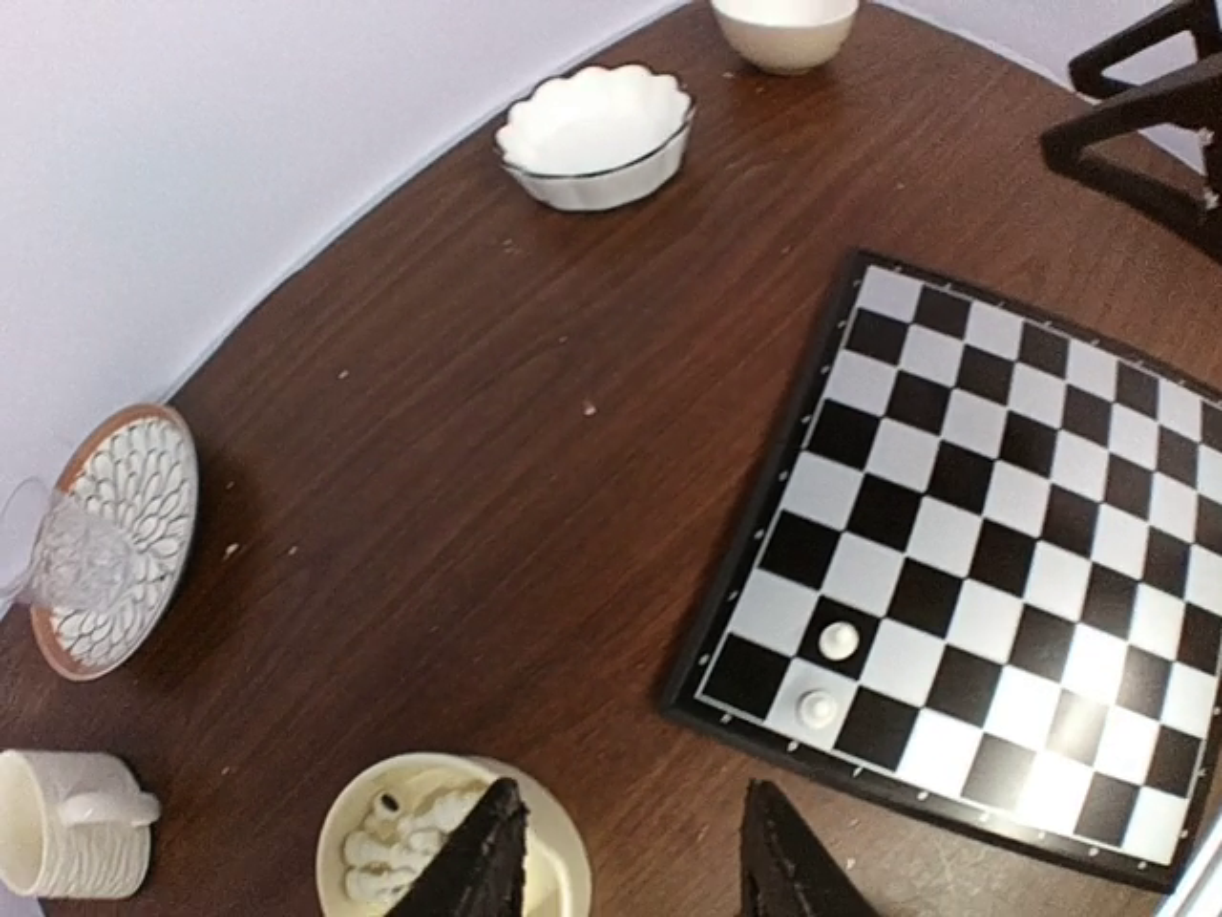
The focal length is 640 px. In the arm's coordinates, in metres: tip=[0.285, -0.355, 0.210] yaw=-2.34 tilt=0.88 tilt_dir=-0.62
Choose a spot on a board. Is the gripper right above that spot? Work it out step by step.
Board: at (990, 488)
Going straight down, the gripper lands at: (707, 777)
Offset right in the image ≈ 0.146 m
Offset up in the image ≈ 0.125 m
Image right, in the arm's axes = (cos(yaw), sin(yaw)) = (cos(-2.34), sin(-2.34)) = (-0.696, -0.718)
Image up, in the arm's axes = (-sin(yaw), cos(yaw)) = (0.718, -0.696)
Move = offset right * image right + offset up * image up = 0.146 * (-0.696, -0.718) + 0.125 * (0.718, -0.696) = (-0.012, -0.192) m
New position = tip + move = (0.285, -0.355) + (-0.012, -0.192) = (0.273, -0.547) m
Length of the move = sqrt((-0.012)^2 + (-0.192)^2) = 0.192 m
Lined up (within 0.02 m)? 0.192 >= 0.02, so no
